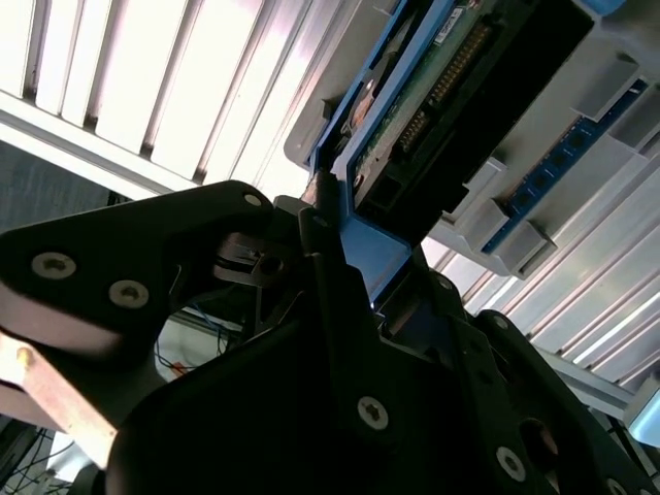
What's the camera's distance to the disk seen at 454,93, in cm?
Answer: approximately 11.0 centimetres
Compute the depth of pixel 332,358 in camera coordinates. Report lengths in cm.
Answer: approximately 7.0 centimetres
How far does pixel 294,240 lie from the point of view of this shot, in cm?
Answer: approximately 11.1 centimetres
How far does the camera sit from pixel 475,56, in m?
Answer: approximately 0.105 metres
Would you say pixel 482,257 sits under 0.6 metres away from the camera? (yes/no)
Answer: yes
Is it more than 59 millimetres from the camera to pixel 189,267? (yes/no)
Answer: yes
